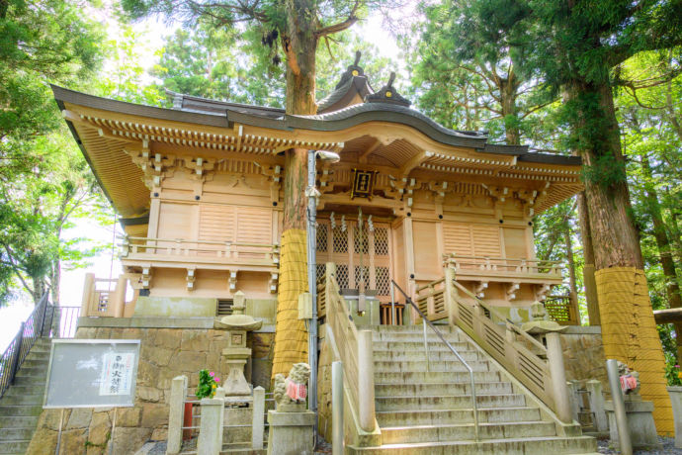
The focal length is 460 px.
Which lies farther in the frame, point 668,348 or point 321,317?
point 668,348

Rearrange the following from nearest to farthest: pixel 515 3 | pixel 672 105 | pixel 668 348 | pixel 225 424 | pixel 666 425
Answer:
pixel 225 424 → pixel 666 425 → pixel 515 3 → pixel 672 105 → pixel 668 348

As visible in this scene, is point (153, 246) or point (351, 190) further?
point (351, 190)

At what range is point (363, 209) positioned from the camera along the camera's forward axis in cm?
1293

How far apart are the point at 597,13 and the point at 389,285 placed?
313 inches

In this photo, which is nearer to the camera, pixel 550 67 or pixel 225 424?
pixel 225 424

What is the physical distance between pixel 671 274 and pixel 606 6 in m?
11.5

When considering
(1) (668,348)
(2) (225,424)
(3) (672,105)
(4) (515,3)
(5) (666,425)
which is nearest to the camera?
(2) (225,424)

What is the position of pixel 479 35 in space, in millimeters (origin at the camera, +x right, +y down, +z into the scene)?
(3978, -5507, 13102)

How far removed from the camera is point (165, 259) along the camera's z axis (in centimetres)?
1019

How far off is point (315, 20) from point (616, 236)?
9.64 meters

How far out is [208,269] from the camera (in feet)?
34.9

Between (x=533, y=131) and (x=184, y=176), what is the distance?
12.7 m

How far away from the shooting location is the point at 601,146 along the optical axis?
35.9ft

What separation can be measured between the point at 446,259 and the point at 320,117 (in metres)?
5.08

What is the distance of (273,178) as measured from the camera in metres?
11.7

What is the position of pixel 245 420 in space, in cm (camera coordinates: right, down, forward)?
(-165, 333, 789)

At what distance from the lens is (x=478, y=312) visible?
29.7ft

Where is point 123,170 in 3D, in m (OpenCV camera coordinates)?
(-6.02, -1.57, 12.62)

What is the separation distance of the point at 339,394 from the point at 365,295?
5576mm

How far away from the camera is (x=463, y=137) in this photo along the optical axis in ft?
37.6

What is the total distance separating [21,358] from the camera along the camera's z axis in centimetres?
1117

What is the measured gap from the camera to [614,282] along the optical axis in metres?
10.3
